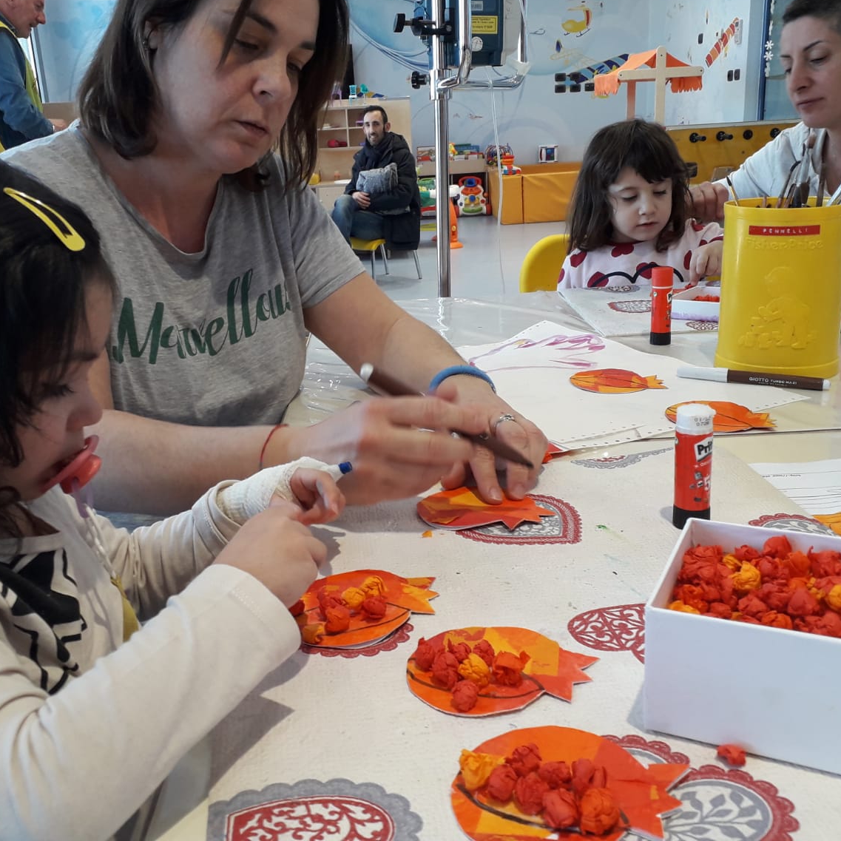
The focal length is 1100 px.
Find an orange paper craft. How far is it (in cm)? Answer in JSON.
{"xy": [497, 696], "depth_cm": 60.4}
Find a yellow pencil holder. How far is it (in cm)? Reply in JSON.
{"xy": [783, 288], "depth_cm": 106.6}
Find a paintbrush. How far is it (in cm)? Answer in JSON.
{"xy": [404, 391], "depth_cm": 97.3}
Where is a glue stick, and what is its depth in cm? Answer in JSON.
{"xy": [693, 462], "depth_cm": 75.3}
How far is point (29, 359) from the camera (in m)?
0.553
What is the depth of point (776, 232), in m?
1.047
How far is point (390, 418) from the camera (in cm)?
77.4
